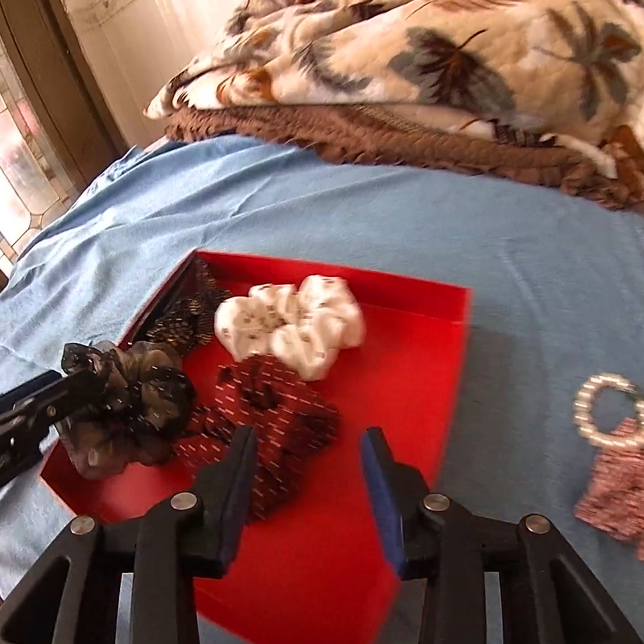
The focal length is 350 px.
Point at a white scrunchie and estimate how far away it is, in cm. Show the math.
Pixel: (305, 328)
Endpoints: (223, 344), (362, 319)
Span in pixels = √((362 - 223)² + (344 - 319)²) = 141 px
Physical span ≈ 9.4 cm
Distance from the camera = focal length × physical span / span in pixels = 350 × 9.4 / 141 = 23.3 cm
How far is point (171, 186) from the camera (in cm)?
47.3
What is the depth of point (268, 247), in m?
0.33
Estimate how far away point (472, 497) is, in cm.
16.6
